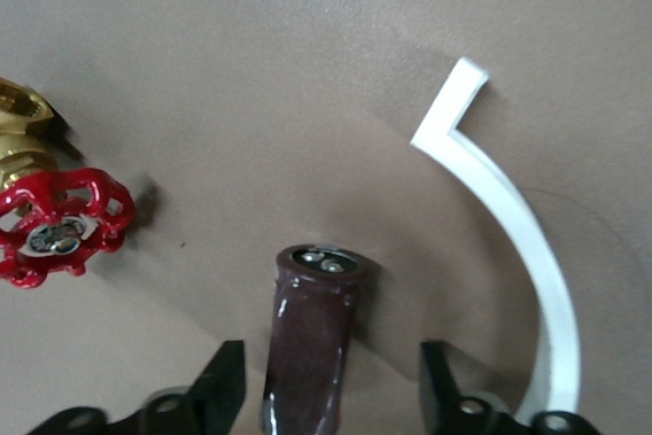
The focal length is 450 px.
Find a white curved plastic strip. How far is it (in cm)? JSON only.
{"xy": [527, 262], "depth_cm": 12.1}
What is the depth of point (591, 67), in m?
0.126
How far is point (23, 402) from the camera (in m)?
0.208
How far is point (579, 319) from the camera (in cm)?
14.0
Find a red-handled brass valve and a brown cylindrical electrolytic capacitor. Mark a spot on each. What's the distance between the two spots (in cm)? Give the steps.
Red-handled brass valve: pixel (45, 216), depth ≈ 13.4 cm
Brown cylindrical electrolytic capacitor: pixel (312, 342), depth ≈ 13.7 cm
Offset across the image ≈ 9.0 cm
Depth offset = 13.7 - 13.4 = 0.3 cm
Total distance = √(offset across the image² + depth offset²) = √(9.0² + 0.3²) = 9.0 cm
